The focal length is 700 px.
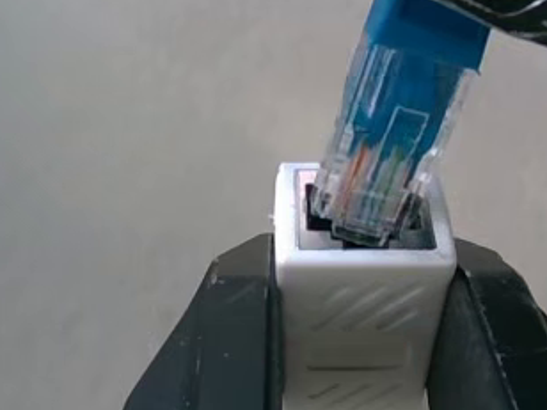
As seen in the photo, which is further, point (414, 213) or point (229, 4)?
point (229, 4)

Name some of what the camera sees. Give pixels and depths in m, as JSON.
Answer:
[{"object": "white coupler", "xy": [361, 325], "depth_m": 0.084}]

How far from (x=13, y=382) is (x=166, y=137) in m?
0.049

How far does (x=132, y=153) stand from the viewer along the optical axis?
0.411ft

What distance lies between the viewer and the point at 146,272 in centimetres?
11.6

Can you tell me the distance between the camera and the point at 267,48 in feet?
0.461

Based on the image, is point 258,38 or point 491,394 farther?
point 258,38

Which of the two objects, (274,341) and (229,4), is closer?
(274,341)

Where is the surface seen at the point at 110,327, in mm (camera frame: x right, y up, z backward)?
(-26, -19, -111)

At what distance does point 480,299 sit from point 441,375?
0.013 metres

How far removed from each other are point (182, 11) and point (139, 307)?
0.062m

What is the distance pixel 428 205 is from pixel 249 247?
2.3 centimetres

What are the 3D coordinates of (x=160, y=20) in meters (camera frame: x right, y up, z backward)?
(-0.022, 0.036, -0.139)

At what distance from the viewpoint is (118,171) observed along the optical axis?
123mm

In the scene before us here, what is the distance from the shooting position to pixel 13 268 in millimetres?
112

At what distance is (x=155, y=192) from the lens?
12.3 cm

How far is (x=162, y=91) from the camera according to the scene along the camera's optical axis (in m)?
0.132

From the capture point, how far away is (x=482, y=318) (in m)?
0.073
